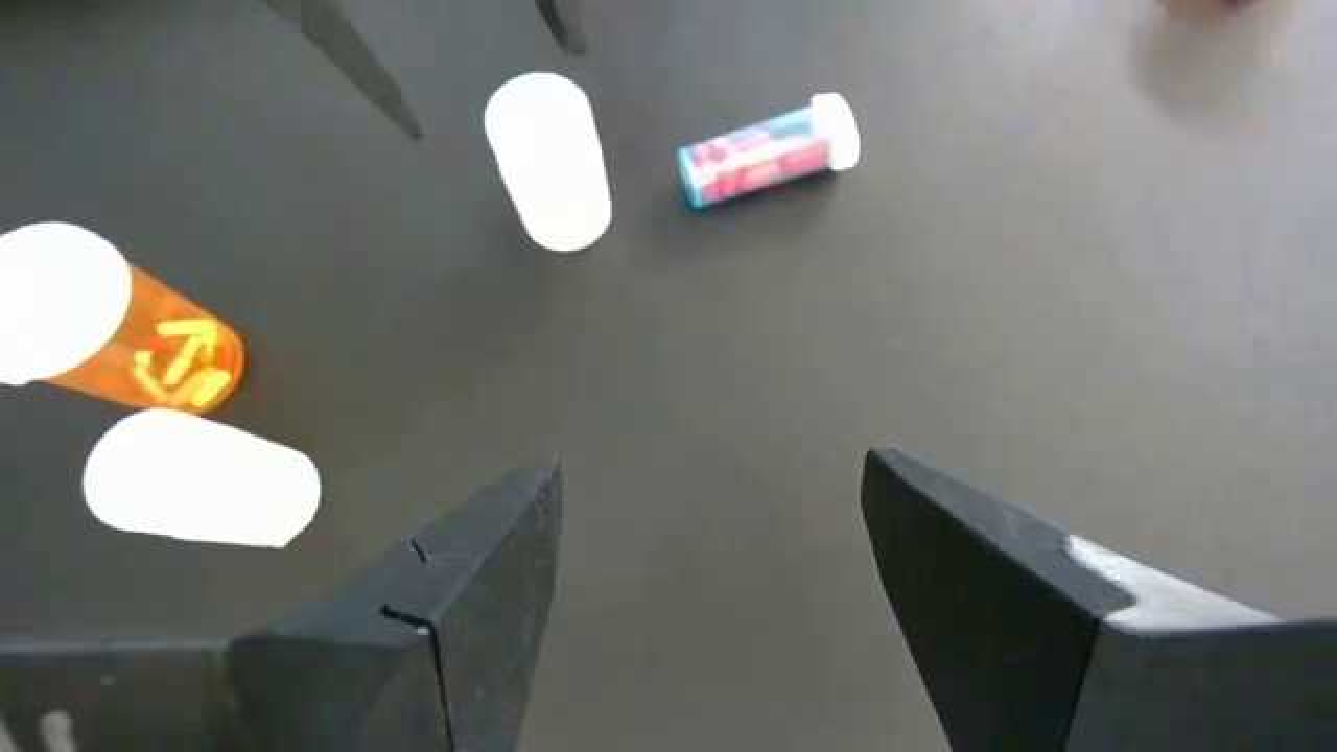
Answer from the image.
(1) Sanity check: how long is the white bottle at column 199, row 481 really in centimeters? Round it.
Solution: approx. 7 cm
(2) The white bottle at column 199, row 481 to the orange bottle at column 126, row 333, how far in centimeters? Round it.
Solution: approx. 5 cm
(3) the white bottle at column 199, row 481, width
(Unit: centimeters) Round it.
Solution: approx. 3 cm
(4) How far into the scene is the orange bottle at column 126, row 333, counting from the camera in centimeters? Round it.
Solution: approx. 19 cm
